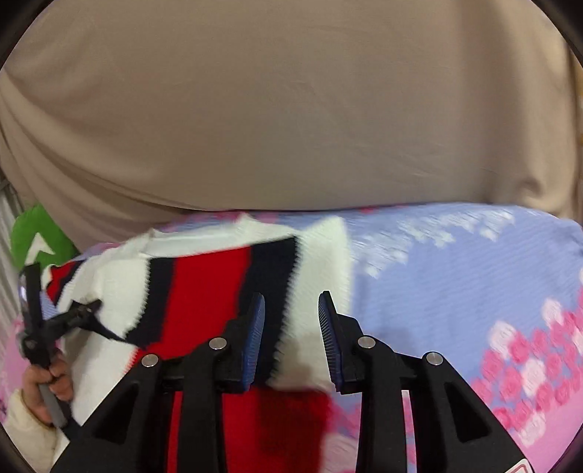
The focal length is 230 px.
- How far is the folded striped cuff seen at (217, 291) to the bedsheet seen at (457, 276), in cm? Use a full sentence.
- The actual distance between the folded striped cuff seen at (217, 291) and the bedsheet seen at (457, 276) is close to 28.4 centimeters.
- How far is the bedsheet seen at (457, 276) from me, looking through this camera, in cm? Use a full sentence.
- From the lens, the bedsheet seen at (457, 276) is about 21.3 centimeters away.
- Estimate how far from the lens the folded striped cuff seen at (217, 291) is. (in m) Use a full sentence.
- The distance between the lens and the folded striped cuff seen at (217, 291) is 0.248 meters.
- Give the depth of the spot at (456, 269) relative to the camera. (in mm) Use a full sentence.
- The spot at (456, 269) sits 217 millimeters from the camera.
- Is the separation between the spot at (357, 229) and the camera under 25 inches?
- yes
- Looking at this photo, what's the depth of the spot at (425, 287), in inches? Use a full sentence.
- The camera is separated from the spot at (425, 287) by 8.6 inches.
